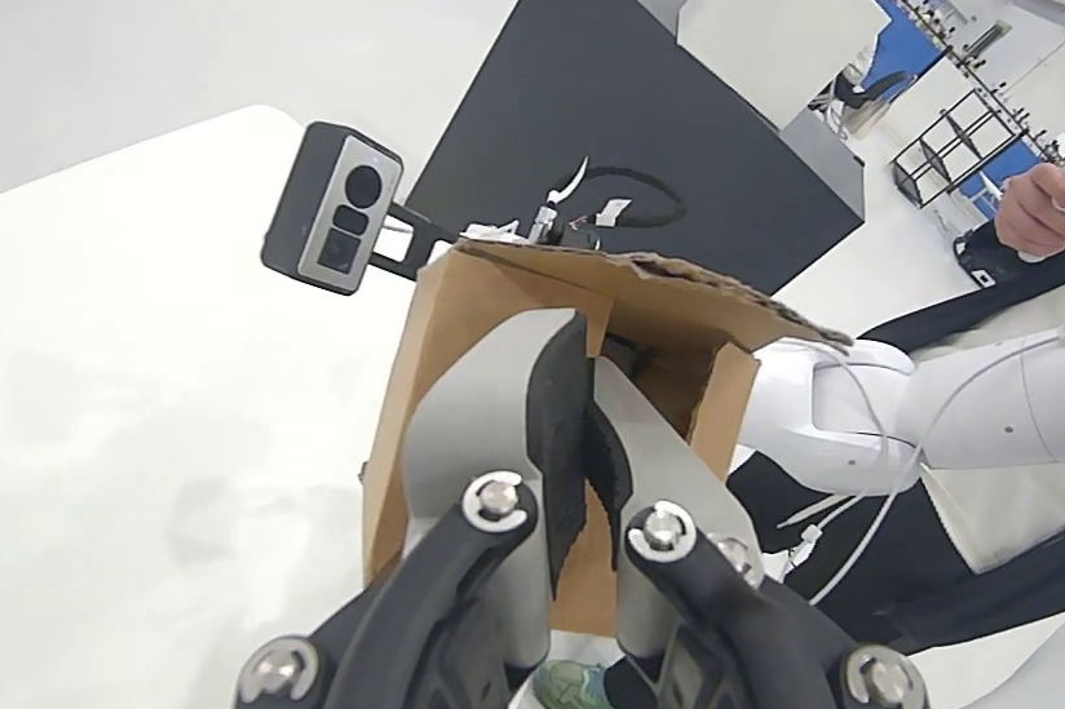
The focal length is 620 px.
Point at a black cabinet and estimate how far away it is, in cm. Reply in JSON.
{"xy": [604, 65], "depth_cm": 110.3}
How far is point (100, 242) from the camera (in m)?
0.51
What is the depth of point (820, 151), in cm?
117.6
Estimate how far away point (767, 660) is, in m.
0.07
